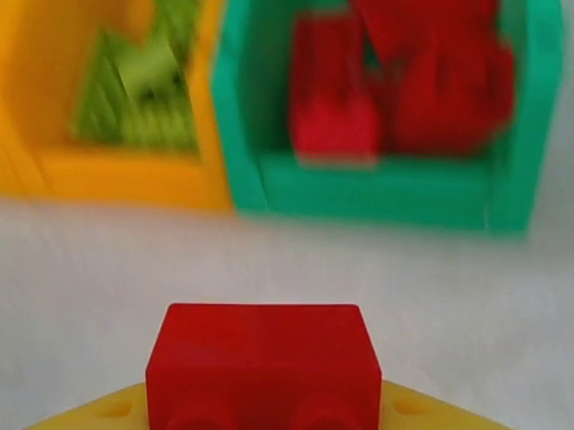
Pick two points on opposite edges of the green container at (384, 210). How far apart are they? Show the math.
Actual size: about 12.0 cm
Opposite edges: (221, 42), (560, 57)
Size in the image = sqrt((560 - 221)^2 + (57 - 42)^2) = 339 px
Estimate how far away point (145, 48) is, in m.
0.29
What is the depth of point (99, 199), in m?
0.27
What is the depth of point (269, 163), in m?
0.23
